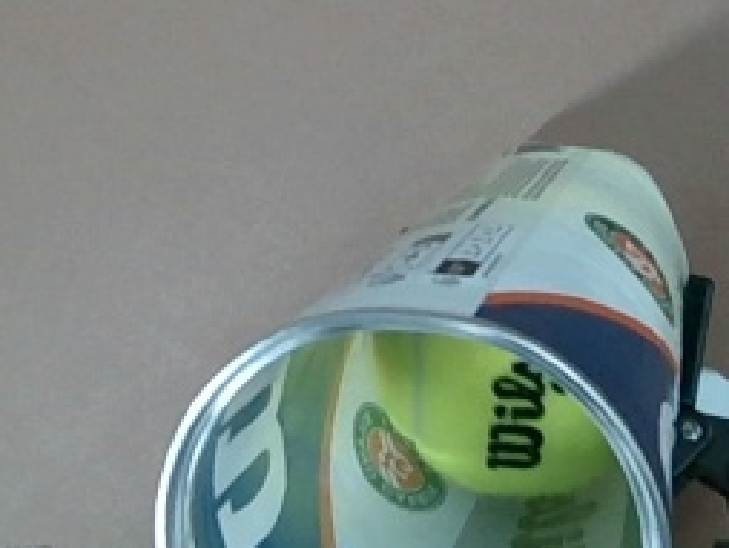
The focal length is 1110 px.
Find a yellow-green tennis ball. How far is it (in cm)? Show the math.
Pixel: (489, 420)
Opposite edges: (373, 359), (593, 478)
Apparent size = √((593 − 373)² + (478 − 359)²) = 250 px
Real size ≈ 5.0 cm
Depth = focal length × real size ÷ apparent size = 1110 × 5.0 ÷ 250 = 22.2 cm
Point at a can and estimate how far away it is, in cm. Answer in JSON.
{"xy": [411, 515], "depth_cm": 21.0}
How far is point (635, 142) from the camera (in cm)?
34.7
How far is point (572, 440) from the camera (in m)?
0.22
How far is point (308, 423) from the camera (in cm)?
20.0
